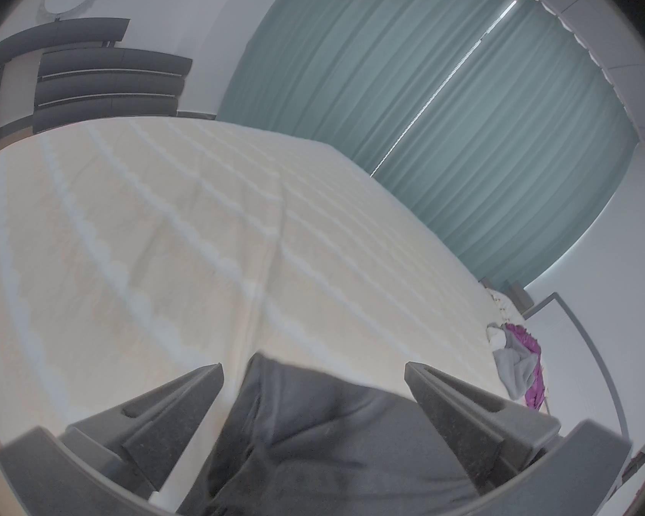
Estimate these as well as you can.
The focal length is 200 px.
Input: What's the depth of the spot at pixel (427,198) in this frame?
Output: It's about 137.9 centimetres away.
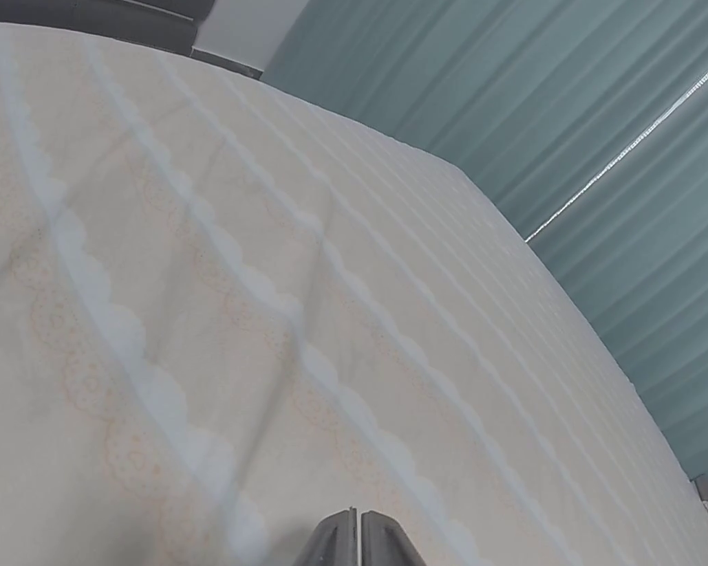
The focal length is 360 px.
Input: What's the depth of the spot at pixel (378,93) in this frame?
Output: It's about 159.7 centimetres away.
